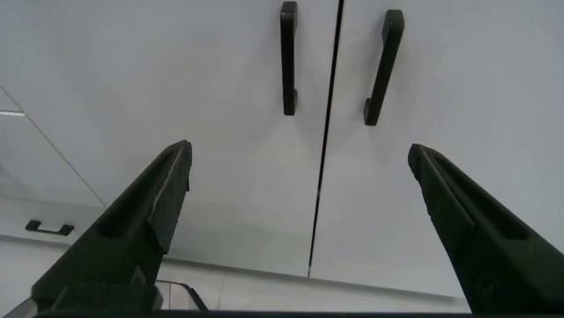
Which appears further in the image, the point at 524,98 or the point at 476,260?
the point at 524,98

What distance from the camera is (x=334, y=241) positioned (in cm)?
52.3

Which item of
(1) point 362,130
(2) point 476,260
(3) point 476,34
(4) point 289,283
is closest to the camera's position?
(2) point 476,260

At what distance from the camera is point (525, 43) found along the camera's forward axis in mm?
225

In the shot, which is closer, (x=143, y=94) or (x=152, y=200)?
(x=152, y=200)

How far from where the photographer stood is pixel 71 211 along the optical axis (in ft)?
1.900

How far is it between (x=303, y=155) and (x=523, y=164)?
243 millimetres

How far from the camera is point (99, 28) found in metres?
0.268

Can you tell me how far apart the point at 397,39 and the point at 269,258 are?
517mm

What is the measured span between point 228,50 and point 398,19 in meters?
0.147

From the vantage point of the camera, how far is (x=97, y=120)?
36.3cm

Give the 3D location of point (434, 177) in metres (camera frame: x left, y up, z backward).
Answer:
(-0.056, -0.007, -0.105)

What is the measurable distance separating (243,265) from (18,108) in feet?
1.644

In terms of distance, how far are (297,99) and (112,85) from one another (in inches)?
8.04

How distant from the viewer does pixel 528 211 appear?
1.199 ft

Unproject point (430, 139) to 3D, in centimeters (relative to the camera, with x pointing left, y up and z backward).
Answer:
(-16.1, 2.0, -31.1)

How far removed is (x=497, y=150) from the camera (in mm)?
307

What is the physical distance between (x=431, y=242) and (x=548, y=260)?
0.446m

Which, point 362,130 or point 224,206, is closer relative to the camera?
point 362,130

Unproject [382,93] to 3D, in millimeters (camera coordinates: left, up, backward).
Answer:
(-91, 57, -257)

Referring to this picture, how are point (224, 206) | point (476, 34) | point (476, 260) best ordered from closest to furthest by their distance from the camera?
point (476, 260) < point (476, 34) < point (224, 206)

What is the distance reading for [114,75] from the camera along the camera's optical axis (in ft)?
1.007

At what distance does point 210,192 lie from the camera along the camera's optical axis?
1.489 ft
